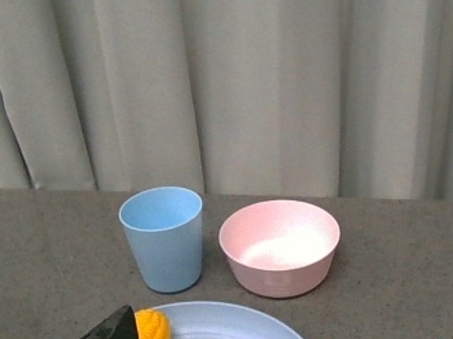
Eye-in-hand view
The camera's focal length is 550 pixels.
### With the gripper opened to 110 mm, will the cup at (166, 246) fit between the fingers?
Yes

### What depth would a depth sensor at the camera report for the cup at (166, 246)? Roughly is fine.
495 mm

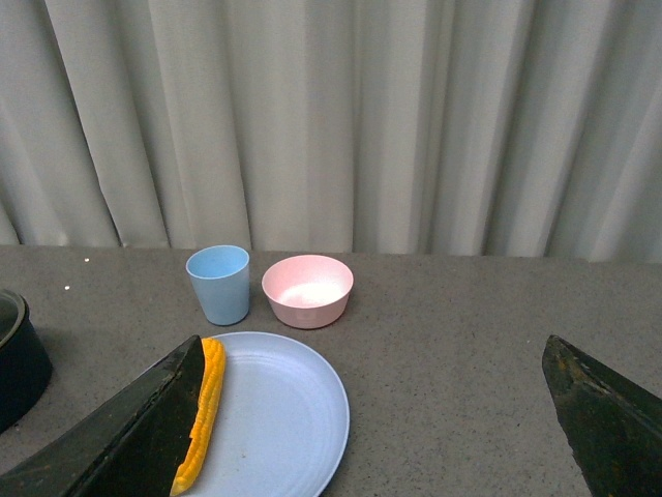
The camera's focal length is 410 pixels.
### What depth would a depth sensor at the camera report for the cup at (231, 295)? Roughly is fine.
504 mm

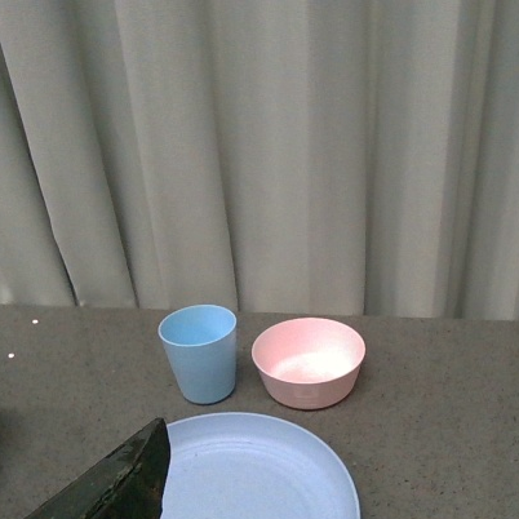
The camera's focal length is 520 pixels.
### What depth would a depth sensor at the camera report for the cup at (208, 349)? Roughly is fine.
493 mm

